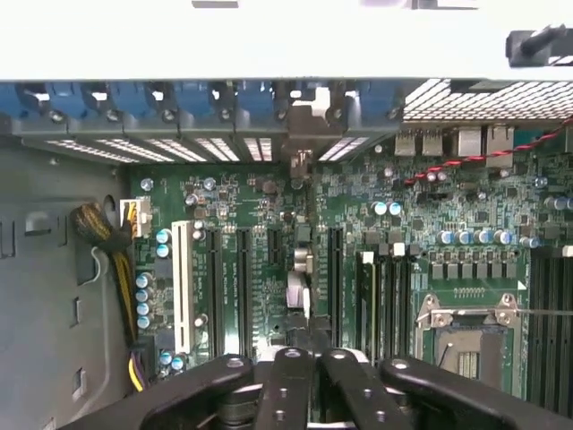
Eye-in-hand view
how about point (38,52), is it farther than 4 centimetres from the camera
Answer yes or no.
=> Yes
how far point (38,52) from point (237,284)
=> About 17.7 centimetres
What's the as-the-crow-flies distance from point (244,276) to point (277,66)?
=> About 16.9 centimetres
point (244,276) further from lens than point (84,246)
Answer yes or no.
=> Yes
